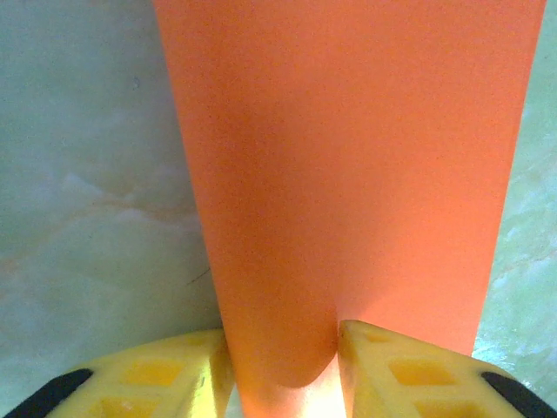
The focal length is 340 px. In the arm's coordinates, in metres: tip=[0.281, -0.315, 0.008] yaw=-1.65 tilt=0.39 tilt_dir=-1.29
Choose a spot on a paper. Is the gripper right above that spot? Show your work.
Paper: at (348, 157)
Going straight down, the gripper lands at: (282, 315)
Error right in the picture ~ 0.013 m
Error up in the picture ~ 0.045 m
Picture right, in the arm's axes = (cos(yaw), sin(yaw)) = (cos(-1.65), sin(-1.65)) = (-0.079, -0.997)
Picture up, in the arm's axes = (-sin(yaw), cos(yaw)) = (0.997, -0.079)
Move = error right * picture right + error up * picture up = 0.013 * (-0.079, -0.997) + 0.045 * (0.997, -0.079) = (0.044, -0.017) m
Goal = tip + move = (0.281, -0.315) + (0.044, -0.017) = (0.325, -0.332) m
Length of the move = sqrt(0.044**2 + (-0.017)**2) = 0.047 m
Lined up (within 0.02 m)? 0.047 >= 0.02, so no
